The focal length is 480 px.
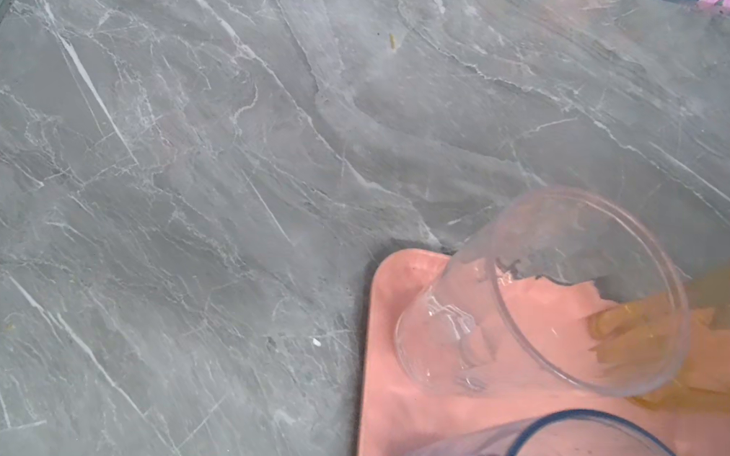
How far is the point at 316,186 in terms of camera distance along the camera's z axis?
36.7 centimetres

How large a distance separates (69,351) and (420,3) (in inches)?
16.25

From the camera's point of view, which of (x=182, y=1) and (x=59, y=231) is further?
(x=182, y=1)

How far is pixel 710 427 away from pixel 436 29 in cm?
34.3

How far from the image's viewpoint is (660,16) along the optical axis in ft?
1.846

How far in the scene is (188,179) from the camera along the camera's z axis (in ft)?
1.104

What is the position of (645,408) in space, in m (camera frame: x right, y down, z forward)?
(0.174, 0.110, 0.377)

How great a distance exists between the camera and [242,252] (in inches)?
12.97

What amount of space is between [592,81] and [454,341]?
0.335 m

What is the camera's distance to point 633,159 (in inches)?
18.55

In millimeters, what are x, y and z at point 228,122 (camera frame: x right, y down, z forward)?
(-108, -77, 364)

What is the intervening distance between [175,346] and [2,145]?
0.191m

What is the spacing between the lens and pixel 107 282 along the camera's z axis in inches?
11.48

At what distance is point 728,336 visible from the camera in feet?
1.001

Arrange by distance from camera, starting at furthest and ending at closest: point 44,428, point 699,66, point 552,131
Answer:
point 699,66
point 552,131
point 44,428

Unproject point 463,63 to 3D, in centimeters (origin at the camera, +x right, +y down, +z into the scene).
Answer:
(8.1, -13.8, 46.0)

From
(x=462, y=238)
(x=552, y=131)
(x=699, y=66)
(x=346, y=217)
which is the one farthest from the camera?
(x=699, y=66)

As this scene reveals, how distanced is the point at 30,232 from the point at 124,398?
0.124 meters

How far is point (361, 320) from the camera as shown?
0.340 m

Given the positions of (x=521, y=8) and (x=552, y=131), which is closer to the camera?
(x=552, y=131)

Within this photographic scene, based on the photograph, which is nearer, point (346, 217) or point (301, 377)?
point (301, 377)

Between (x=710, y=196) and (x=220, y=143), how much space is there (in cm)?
40.2

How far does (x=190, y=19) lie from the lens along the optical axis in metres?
0.391
